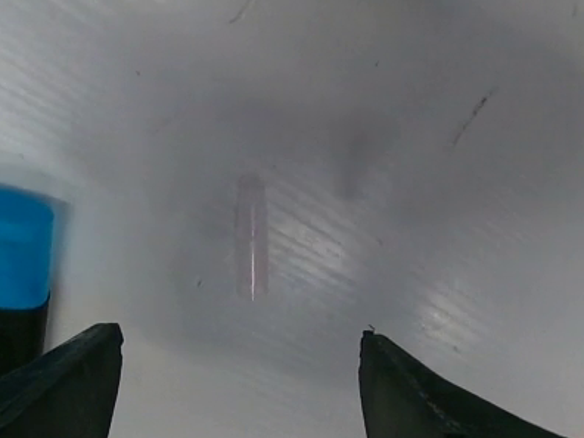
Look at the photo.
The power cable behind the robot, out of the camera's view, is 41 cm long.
Which one is more in the foreground, the point at <31, 56> or the point at <42, 384>? Tell me briefly.
Answer:
Looks like the point at <42, 384>.
Checking: how far is the point at <52, 249> from my camera right now? Tell me briefly.
Answer:
Somewhere near 178 millimetres.
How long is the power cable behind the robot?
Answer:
The power cable is 41 cm long.
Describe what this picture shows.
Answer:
A gripper's two dark fingers reach over a scuffed grey surface with a thin, see-through tube lying on it and a blue and black object at the left edge.
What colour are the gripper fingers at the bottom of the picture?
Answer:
The gripper fingers are black.
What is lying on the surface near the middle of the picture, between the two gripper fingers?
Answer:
A thin, clear tube
